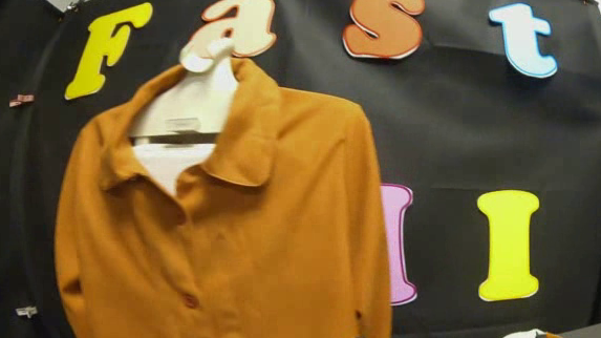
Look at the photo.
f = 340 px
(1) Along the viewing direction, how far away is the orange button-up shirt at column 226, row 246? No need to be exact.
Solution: approximately 0.32 m
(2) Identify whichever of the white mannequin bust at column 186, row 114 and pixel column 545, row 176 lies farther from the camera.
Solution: pixel column 545, row 176
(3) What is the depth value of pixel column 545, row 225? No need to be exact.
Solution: approximately 0.72 m
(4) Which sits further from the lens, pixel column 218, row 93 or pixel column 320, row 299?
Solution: pixel column 218, row 93
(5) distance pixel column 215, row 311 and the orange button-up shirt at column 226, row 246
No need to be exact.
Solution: approximately 0.08 m
